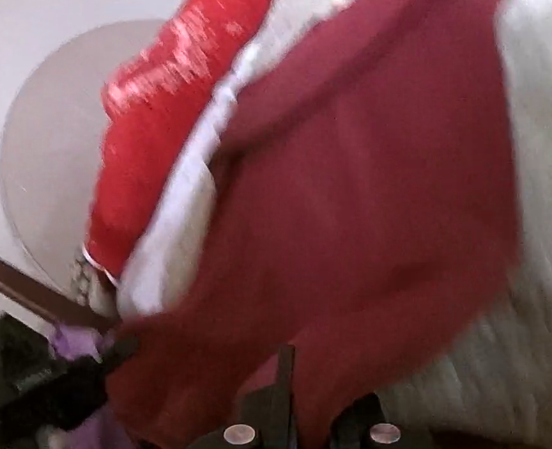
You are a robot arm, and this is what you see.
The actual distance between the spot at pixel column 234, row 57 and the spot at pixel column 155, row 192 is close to 33.0 cm.
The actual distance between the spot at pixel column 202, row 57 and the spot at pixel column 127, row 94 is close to 18.7 cm.
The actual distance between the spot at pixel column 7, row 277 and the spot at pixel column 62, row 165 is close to 116.4 cm.
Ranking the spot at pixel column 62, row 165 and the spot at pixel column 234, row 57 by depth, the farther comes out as the spot at pixel column 62, row 165.
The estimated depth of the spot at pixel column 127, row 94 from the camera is 79.9 cm.
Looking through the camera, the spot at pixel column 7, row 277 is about 51.6 cm away.
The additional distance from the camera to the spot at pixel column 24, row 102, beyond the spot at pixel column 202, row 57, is 68.2 cm.
